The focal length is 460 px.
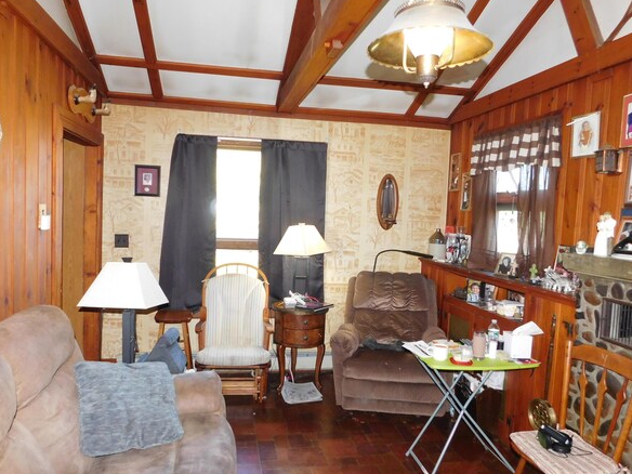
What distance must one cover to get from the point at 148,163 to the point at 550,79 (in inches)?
134

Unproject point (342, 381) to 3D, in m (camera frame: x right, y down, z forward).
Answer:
(0.20, 1.10, 3.46)

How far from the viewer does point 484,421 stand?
11.2ft

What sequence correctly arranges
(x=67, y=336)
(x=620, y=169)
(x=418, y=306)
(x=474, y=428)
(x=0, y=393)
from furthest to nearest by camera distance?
(x=418, y=306)
(x=474, y=428)
(x=620, y=169)
(x=67, y=336)
(x=0, y=393)

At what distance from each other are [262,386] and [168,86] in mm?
2737

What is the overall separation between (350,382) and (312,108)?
2.57m

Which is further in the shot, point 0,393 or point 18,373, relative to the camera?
point 18,373

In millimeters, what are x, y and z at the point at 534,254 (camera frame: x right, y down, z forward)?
(1601, 132, 3379)

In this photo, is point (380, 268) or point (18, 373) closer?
point (18, 373)

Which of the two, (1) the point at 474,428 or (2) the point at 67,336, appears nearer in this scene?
(2) the point at 67,336

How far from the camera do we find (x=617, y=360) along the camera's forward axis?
88.7 inches

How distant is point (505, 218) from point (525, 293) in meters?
0.89

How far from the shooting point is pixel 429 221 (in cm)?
480

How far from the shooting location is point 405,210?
186 inches

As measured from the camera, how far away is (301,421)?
3372mm

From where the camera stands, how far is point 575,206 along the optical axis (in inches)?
122

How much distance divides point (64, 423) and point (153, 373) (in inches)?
18.0

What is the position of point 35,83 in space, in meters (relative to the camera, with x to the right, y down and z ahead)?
(-1.64, -0.90, 2.66)

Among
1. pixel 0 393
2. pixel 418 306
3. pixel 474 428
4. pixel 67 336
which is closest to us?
pixel 0 393

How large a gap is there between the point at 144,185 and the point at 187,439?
9.04ft

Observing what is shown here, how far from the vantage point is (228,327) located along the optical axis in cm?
393

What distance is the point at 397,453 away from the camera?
9.72ft

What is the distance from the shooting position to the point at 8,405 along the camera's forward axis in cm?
148
